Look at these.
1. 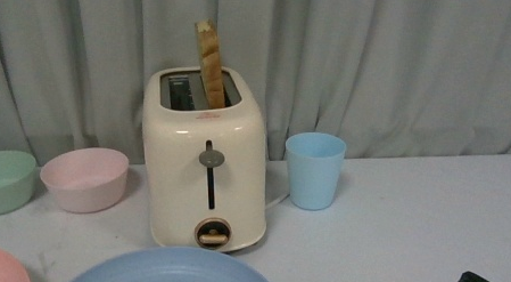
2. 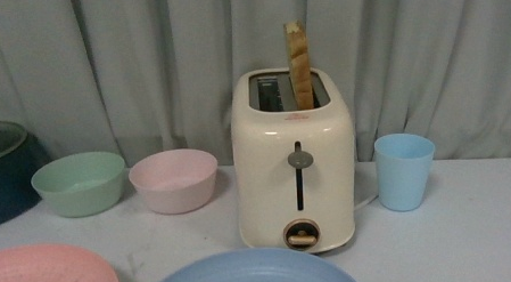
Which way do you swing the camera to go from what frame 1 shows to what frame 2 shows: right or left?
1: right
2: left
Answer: 2
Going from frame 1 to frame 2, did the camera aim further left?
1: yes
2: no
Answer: 1
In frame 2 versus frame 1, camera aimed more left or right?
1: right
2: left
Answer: 2
